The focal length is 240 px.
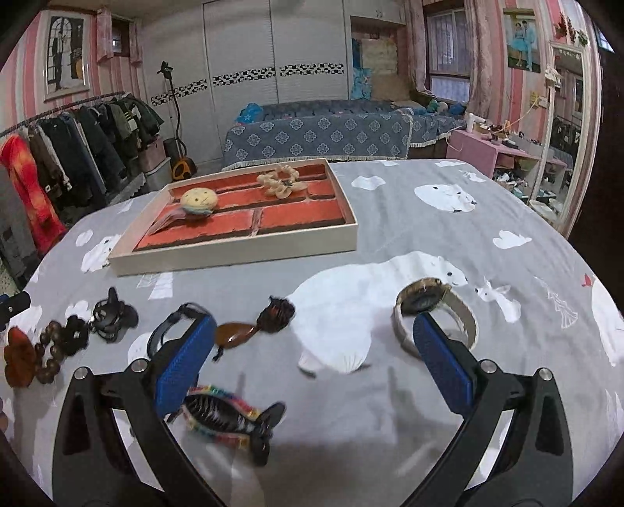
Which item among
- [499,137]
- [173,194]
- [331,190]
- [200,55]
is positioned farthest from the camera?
[200,55]

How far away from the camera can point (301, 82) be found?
9.357 ft

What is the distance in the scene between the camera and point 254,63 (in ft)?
8.404

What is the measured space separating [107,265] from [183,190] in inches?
8.85

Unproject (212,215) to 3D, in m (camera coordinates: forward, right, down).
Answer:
(0.366, -0.160, -0.053)

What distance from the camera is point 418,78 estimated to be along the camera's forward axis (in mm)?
2537

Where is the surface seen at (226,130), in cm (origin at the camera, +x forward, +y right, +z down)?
(309.0, -124.6, -173.4)

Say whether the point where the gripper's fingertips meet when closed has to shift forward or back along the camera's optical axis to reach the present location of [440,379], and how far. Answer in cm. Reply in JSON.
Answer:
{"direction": "back", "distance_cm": 5.6}

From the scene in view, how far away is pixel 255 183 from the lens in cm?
45.3

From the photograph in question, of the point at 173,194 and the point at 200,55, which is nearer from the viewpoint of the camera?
the point at 173,194

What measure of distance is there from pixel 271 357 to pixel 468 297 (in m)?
0.190

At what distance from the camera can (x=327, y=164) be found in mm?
425

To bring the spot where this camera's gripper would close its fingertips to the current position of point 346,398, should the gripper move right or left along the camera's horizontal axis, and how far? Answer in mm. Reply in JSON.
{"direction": "right", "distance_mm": 23}

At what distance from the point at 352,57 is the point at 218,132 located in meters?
2.284

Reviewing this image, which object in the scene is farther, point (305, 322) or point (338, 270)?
point (338, 270)

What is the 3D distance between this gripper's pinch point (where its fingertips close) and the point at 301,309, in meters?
0.087

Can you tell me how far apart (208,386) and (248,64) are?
3675 millimetres

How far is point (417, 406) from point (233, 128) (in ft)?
5.316

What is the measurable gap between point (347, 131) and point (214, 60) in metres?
2.593

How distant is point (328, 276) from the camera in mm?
244

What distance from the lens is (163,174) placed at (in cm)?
258.1

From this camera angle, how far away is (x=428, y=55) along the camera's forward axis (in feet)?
7.629

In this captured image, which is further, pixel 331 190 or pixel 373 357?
pixel 331 190

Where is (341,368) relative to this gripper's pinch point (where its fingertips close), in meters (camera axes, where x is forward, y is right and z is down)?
(0.035, 0.022, 0.054)

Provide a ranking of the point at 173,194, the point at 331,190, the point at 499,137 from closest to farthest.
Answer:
the point at 331,190, the point at 173,194, the point at 499,137

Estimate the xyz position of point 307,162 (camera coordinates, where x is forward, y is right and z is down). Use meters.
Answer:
(0.442, -0.007, -0.163)

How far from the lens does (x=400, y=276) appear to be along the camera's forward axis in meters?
0.230
